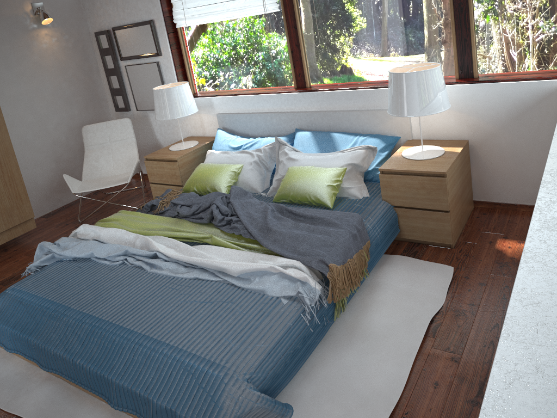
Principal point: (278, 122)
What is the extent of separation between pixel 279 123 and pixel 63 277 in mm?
2064

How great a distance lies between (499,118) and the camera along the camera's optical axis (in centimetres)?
318

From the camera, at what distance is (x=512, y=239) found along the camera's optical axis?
2.94m

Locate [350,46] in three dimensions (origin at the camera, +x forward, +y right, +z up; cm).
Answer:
(377, 57, 61)

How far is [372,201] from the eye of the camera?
3.12 metres

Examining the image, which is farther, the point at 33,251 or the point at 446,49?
the point at 33,251

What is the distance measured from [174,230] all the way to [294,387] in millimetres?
1287

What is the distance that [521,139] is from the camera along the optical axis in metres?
3.14

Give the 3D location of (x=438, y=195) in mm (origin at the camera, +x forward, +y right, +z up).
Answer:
(2892, 976, -440)

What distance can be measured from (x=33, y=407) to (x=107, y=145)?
292cm

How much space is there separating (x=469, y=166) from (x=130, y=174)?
313 cm

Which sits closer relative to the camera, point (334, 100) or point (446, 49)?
point (446, 49)

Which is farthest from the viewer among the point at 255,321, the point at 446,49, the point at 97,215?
the point at 97,215

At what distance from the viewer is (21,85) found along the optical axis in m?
4.65

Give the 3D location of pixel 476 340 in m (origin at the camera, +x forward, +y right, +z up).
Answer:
(2.18, 0.91, -1.00)

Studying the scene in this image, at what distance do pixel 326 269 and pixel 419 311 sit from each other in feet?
1.92

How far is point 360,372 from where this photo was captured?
2090 mm

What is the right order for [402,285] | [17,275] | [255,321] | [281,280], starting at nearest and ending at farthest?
[255,321], [281,280], [402,285], [17,275]

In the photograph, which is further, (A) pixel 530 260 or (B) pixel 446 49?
(B) pixel 446 49

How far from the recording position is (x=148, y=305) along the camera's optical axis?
2.37 m

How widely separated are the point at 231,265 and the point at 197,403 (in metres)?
0.70

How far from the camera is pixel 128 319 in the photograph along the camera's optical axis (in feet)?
7.51

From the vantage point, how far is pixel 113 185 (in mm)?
4318
